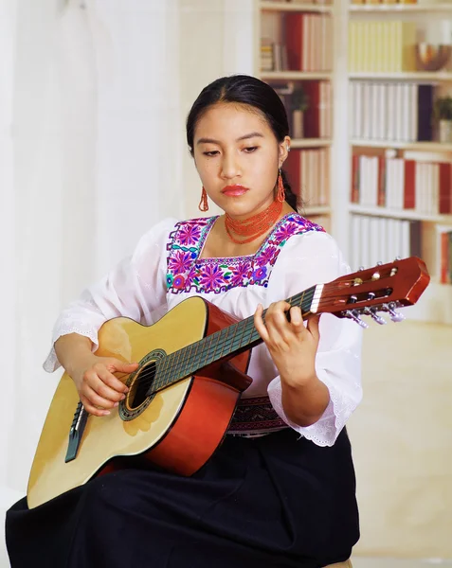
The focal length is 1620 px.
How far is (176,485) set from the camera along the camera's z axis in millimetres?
2621

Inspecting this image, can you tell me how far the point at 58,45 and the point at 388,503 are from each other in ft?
6.12

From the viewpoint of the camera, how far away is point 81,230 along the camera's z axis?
5611 mm

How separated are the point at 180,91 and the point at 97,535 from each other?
3389mm

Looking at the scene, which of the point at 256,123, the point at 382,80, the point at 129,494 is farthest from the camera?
the point at 382,80

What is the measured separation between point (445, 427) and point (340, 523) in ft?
9.94

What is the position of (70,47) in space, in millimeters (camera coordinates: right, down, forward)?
(-525, -798, 5459)

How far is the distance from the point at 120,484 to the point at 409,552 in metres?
2.23

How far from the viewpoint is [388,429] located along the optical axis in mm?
5861

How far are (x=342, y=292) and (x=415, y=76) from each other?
4.20m

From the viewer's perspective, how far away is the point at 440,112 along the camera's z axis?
6368 millimetres

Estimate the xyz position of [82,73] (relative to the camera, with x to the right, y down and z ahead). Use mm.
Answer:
(-488, -720, 5520)

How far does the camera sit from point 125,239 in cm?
572

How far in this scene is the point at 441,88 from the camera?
6301mm

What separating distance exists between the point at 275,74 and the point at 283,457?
3.90 meters

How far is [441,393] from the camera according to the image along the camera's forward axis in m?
6.17

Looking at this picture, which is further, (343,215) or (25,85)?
(343,215)

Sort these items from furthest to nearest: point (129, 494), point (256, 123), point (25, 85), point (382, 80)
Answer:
1. point (382, 80)
2. point (25, 85)
3. point (256, 123)
4. point (129, 494)

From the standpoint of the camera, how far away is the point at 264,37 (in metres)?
6.45

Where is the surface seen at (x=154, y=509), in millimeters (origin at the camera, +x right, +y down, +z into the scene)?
(-112, 357, 2557)

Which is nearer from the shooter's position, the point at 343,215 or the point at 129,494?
the point at 129,494

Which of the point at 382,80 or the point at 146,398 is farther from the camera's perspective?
the point at 382,80

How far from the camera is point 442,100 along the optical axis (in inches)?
249
